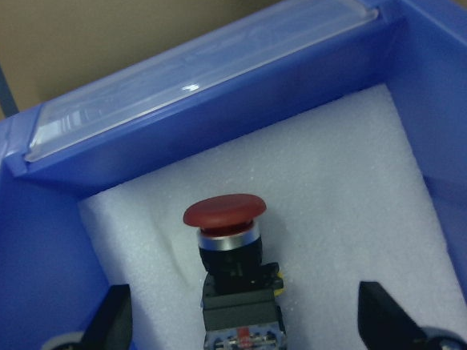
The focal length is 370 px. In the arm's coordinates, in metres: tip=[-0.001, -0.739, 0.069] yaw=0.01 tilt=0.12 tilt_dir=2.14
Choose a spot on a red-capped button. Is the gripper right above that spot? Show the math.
Red-capped button: pixel (225, 213)
Spot straight below the gripper: (241, 290)
Error right in the image ≈ -0.006 m
Error up in the image ≈ 0.034 m
Image right, in the arm's axes = (cos(yaw), sin(yaw)) = (cos(0.01), sin(0.01)) = (1.000, 0.010)
Image up, in the arm's axes = (-sin(yaw), cos(yaw)) = (-0.010, 1.000)
Move = error right · image right + error up · image up = -0.006 · (1.000, 0.010) + 0.034 · (-0.010, 1.000) = (-0.006, 0.034) m
New position = tip + move = (-0.001, -0.739) + (-0.006, 0.034) = (-0.007, -0.705) m
Length of the move = √((-0.006)² + 0.034²) = 0.035 m
Lined up (within 0.02 m)? 0.035 ≥ 0.02, so no
